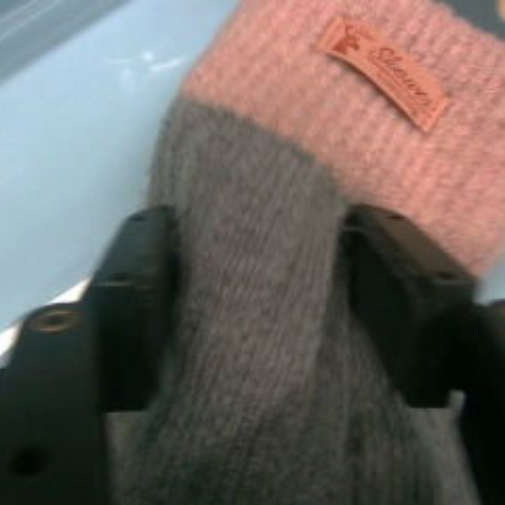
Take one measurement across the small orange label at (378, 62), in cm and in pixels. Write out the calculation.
Real size: about 3.8 cm
Opposite edges: (330, 25), (441, 112)
Apparent size = sqrt((441 - 330)^2 + (112 - 25)^2) = 141 px
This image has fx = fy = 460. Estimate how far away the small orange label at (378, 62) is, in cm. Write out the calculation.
Depth = focal length * real size / apparent size = 460 * 3.8 / 141 = 12.4 cm
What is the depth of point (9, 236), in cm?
13.5
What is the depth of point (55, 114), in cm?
14.7
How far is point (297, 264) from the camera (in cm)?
9.5
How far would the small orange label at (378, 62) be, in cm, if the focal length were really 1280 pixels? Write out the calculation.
Depth = focal length * real size / apparent size = 1280 * 3.8 / 141 = 34.5 cm
